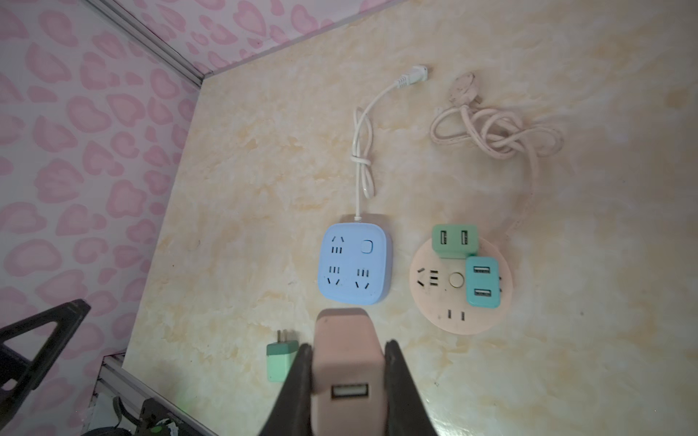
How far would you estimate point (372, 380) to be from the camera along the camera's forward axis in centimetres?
7.8

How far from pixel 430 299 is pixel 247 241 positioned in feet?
1.12

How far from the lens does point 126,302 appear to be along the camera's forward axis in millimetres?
622

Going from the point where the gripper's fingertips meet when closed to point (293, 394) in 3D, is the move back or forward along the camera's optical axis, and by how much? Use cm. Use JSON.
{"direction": "back", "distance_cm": 2.6}

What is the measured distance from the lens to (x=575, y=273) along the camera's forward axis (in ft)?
0.79

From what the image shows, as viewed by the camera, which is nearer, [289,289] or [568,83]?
[568,83]

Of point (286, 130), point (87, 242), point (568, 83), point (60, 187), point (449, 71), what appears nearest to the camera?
point (568, 83)

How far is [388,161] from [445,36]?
20.0 centimetres

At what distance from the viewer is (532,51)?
1.013 ft

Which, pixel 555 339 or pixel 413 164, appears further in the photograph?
pixel 413 164

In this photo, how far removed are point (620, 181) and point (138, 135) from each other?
3.000 feet

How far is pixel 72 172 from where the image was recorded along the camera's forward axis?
1.745 feet

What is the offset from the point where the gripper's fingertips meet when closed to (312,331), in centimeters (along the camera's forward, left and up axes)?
(26.2, 5.0, -10.3)

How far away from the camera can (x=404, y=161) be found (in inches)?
13.85

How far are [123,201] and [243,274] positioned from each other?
429mm

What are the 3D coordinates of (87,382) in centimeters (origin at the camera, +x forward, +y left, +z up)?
(56.4, 60.1, -35.3)

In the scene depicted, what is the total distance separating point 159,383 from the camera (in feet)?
1.57

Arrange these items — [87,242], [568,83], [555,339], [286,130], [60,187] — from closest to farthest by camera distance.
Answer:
[555,339] < [568,83] < [286,130] < [60,187] < [87,242]

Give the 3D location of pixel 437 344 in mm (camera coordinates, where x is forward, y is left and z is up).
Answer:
(279, -104, -135)

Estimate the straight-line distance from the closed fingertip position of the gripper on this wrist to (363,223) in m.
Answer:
0.24

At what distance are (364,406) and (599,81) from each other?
38.8cm

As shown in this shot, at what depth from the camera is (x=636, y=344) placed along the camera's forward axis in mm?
212

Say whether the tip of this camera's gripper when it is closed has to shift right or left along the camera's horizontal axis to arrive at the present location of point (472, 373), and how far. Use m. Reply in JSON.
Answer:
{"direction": "right", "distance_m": 0.135}

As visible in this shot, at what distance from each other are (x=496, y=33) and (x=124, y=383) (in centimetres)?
91.2

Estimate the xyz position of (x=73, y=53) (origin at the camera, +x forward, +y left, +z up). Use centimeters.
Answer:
(52.6, 58.9, 33.5)

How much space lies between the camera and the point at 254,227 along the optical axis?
0.46 meters

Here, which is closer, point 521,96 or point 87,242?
point 521,96
